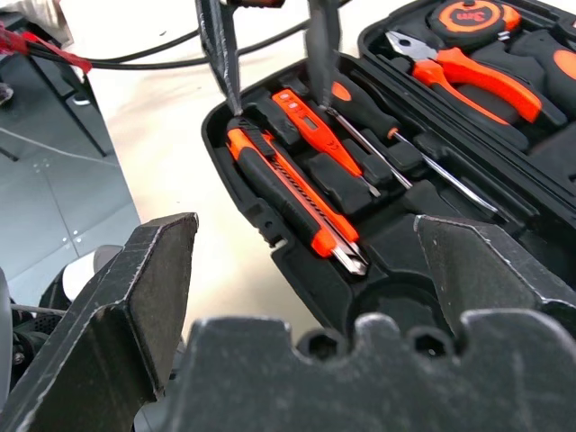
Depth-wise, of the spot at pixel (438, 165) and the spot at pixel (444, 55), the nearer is the spot at pixel (438, 165).
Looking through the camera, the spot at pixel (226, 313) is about 21.6 centimetres away.
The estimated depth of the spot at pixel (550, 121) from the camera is 22.6 centimetres.
